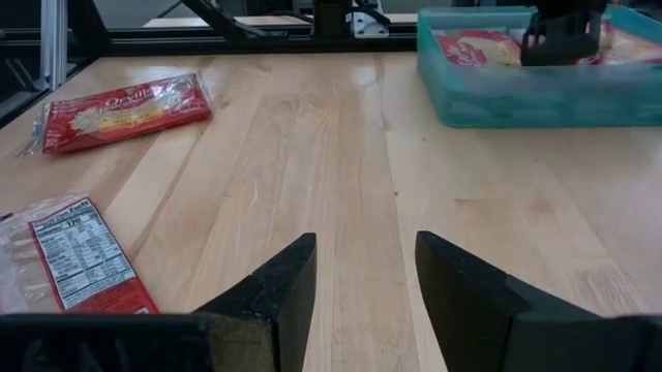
**Question:** If a pan meant to centre the red popcorn packet @ (x=81, y=123) went the right way but far too far, which edge of the view would the red popcorn packet @ (x=81, y=123) drift toward, left or right?
**Answer:** right

**Question:** Which way should a virtual pan shift the view, right or left, so that the red popcorn packet @ (x=81, y=123) drifts toward the edge?
**Answer:** right

